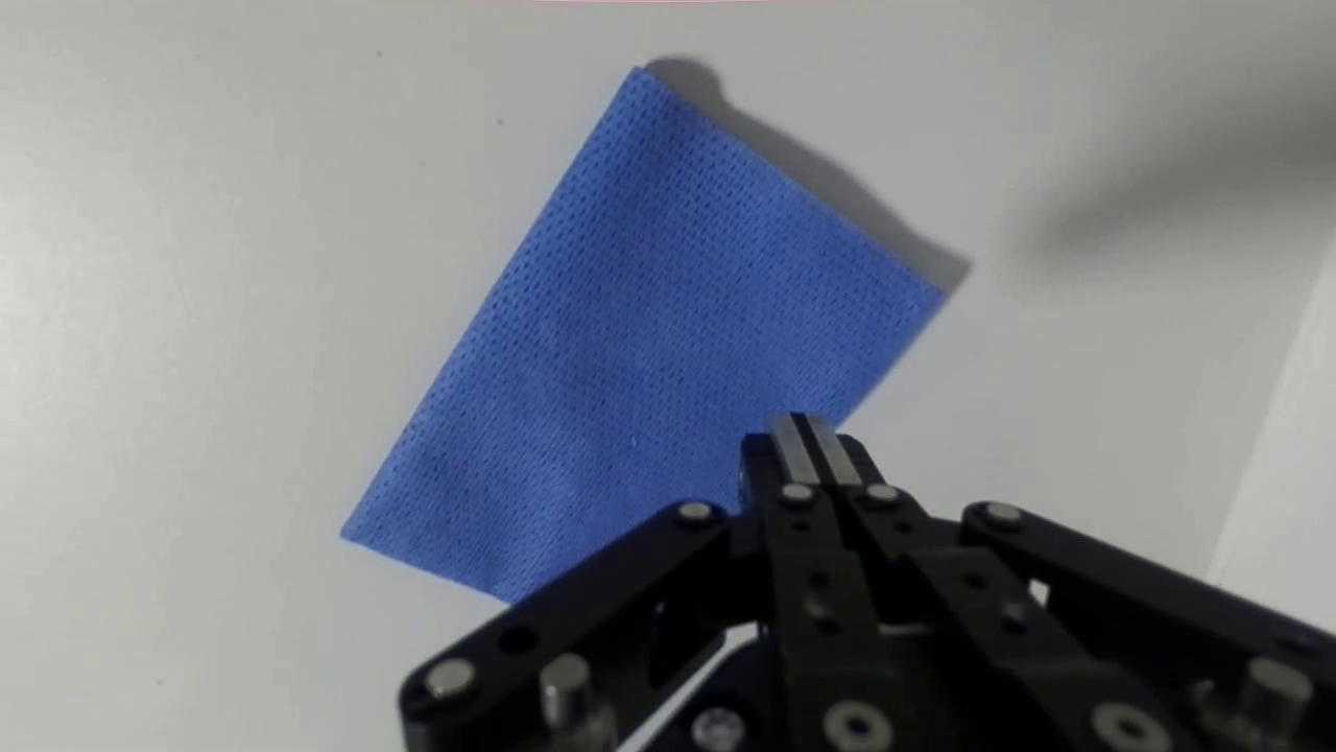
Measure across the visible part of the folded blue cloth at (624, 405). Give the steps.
Physical size ~ 19.8 cm
Endpoints: (485, 592), (815, 151)
Size in pixels = sqrt((815 - 485)**2 + (592 - 151)**2) = 551 px
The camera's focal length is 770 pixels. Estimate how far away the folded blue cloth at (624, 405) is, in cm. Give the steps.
Distance from the camera = focal length * physical size / size in pixels = 770 * 19.8 / 551 = 27.7 cm
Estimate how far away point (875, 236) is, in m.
0.26
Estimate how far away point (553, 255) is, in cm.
24.3
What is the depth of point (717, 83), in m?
0.24
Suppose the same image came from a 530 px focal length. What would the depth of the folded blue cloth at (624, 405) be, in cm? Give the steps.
Distance from the camera = focal length * physical size / size in pixels = 530 * 19.8 / 551 = 19.0 cm
